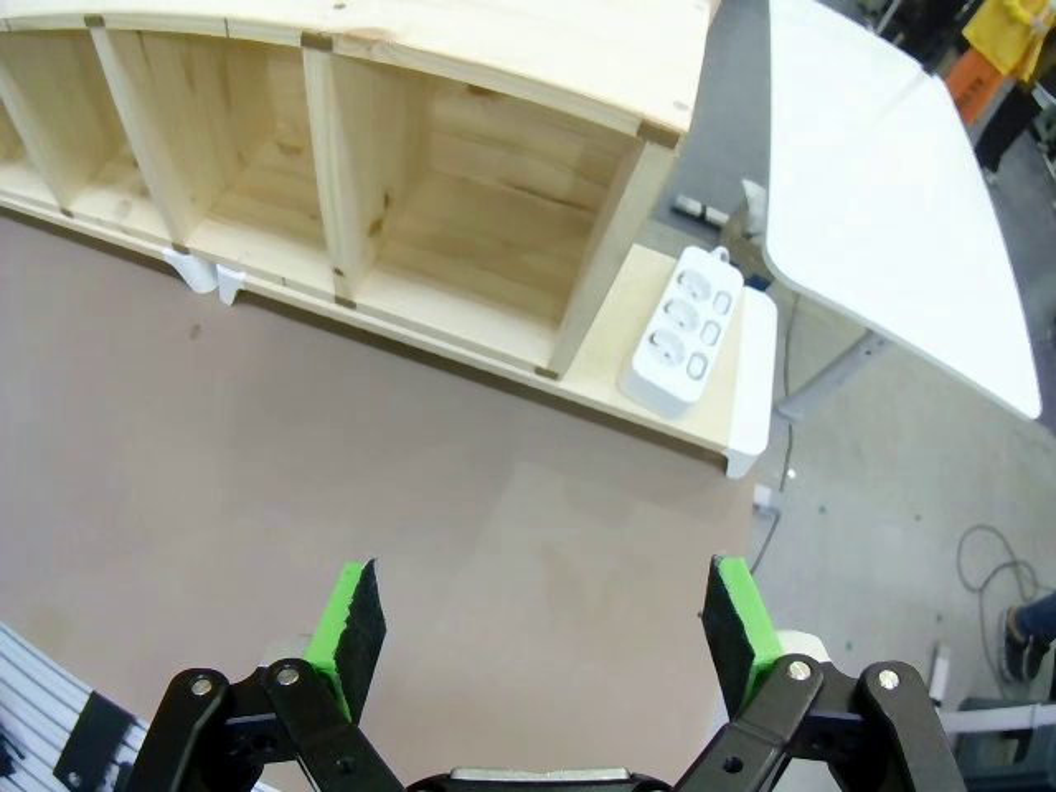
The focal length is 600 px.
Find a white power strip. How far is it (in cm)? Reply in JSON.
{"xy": [665, 378], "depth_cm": 50.1}
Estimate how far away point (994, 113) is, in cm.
247.1
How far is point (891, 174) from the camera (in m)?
0.92
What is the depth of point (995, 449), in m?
1.89
